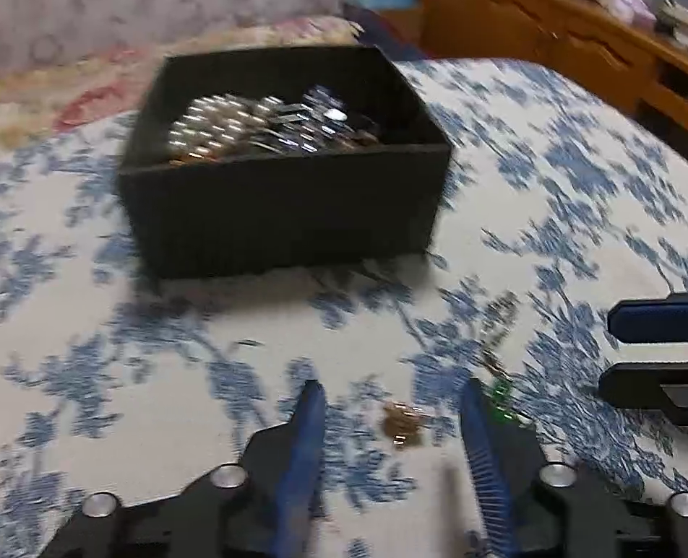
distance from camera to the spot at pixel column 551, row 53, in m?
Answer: It's 1.243 meters away.
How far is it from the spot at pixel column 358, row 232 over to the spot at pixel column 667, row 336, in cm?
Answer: Roughly 12.8 centimeters.
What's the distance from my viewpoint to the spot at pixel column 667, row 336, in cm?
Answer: The depth is 12.6 centimeters.
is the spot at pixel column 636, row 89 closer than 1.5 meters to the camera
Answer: yep
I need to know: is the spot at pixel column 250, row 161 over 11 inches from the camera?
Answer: nope
